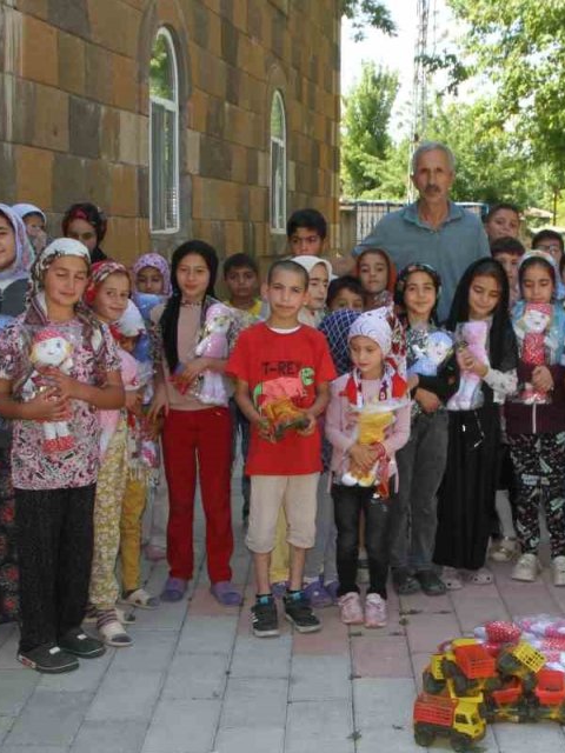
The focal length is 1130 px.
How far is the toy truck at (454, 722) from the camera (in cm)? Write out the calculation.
Opposite edges: (412, 722), (487, 722)
True size ~ 24.2 cm
Size in pixels = 487 - 412 = 75 px
Distance from the camera = focal length * true size / size in pixels = 1130 * 24.2 / 75 = 364.6 cm
